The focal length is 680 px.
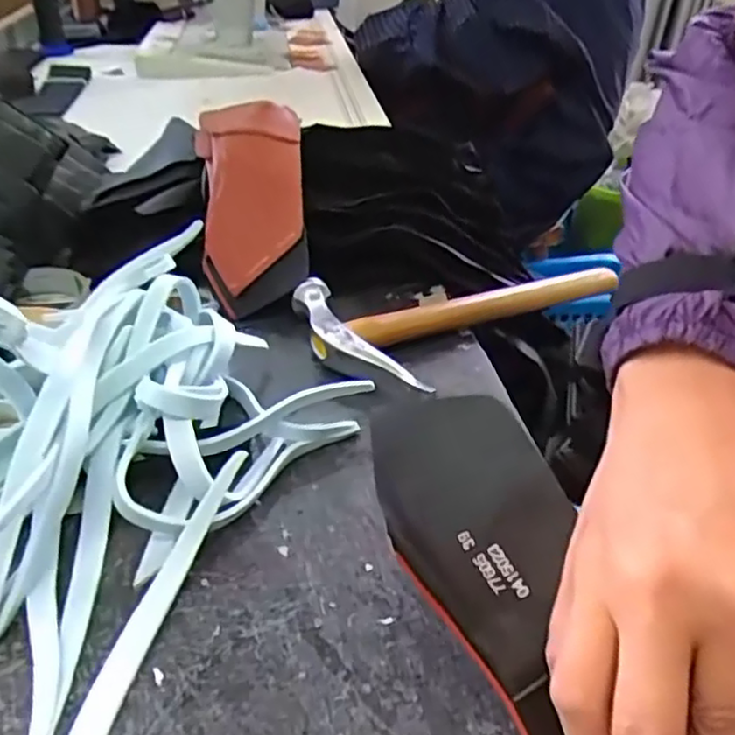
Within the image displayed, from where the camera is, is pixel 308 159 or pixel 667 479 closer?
pixel 667 479

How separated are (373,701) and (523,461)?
0.354 feet

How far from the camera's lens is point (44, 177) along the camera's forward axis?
512mm

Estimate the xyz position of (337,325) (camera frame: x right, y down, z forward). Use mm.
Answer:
(-19, -26, 421)

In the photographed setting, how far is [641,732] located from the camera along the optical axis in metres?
0.19

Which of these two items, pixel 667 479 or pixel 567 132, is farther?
pixel 567 132

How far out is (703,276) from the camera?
26.4 cm

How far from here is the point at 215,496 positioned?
1.014 ft

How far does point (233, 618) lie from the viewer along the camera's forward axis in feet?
0.93

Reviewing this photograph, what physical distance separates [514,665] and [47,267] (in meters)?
0.44

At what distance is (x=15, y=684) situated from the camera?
0.847 ft

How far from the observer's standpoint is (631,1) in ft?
3.49

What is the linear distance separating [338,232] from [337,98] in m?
0.66

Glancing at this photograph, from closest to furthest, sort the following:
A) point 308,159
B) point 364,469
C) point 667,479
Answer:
point 667,479 → point 364,469 → point 308,159

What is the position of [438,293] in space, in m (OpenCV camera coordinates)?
(0.052, -0.054, 0.504)

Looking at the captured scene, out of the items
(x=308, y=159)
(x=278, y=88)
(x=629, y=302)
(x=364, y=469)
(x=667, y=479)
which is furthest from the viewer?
(x=278, y=88)

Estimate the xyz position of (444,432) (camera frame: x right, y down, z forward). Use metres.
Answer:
(0.032, 0.027, 0.282)

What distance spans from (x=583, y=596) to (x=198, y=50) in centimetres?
102.5

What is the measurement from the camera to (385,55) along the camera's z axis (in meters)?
1.01

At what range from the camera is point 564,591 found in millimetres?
232

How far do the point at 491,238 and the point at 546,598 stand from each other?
0.32 meters

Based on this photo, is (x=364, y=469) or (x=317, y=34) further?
(x=317, y=34)

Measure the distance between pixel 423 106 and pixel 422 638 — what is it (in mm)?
973
